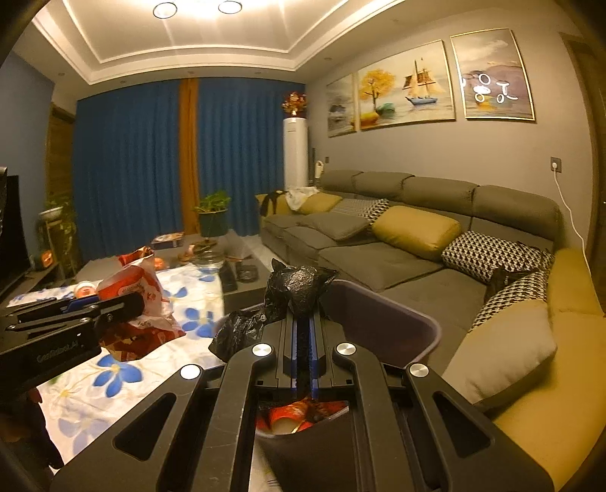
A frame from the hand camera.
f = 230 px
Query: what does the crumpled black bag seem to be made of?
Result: it looks like thin, shiny plastic.
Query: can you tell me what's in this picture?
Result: it's a living room with a long grey and yellow sofa, blue curtains and framed paintings, seen from behind a gripper holding a crumpled black bag over a bin.
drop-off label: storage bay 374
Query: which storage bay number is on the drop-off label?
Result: the label says storage bay 374.
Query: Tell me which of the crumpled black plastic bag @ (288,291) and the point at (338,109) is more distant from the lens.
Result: the point at (338,109)
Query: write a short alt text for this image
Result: a gripper holds a black bag over a bin in a cozy living room.
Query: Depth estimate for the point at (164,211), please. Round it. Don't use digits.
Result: two hundred seventy-five centimetres
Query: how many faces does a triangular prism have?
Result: five faces
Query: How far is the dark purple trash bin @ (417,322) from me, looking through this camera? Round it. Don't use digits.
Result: twenty-five centimetres
